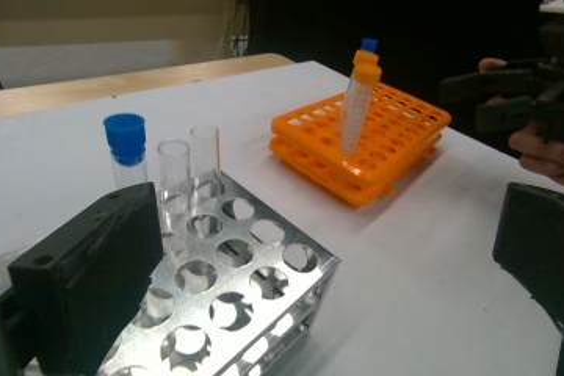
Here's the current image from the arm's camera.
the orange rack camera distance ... 412 mm
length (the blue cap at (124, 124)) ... 22 mm
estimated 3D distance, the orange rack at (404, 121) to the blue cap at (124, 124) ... 345 mm
